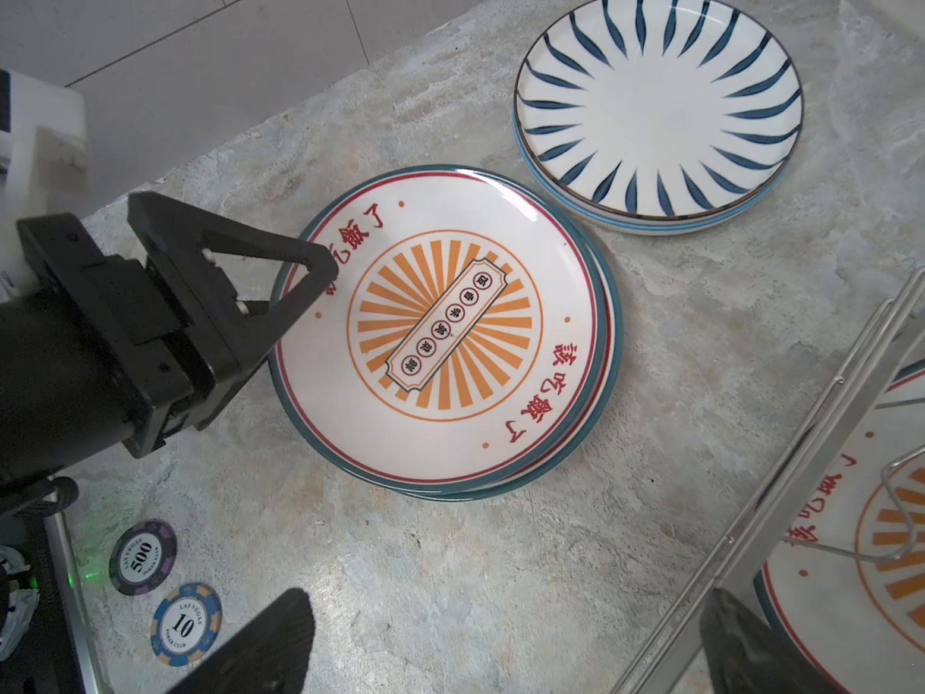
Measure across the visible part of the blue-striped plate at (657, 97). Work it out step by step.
Physical size ≈ 20.0 cm
Opposite edges: (515, 115), (802, 115)
Size in pixels = 802 − 515 = 287 px
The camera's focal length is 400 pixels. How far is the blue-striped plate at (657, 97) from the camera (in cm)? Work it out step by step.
Distance = focal length × physical size ÷ size in pixels = 400 × 20.0 ÷ 287 = 27.9 cm
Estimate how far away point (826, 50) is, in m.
0.33
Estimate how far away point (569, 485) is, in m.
0.24
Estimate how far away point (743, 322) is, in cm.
26.6
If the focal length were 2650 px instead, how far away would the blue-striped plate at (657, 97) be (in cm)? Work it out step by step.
Distance = focal length × physical size ÷ size in pixels = 2650 × 20.0 ÷ 287 = 184.7 cm
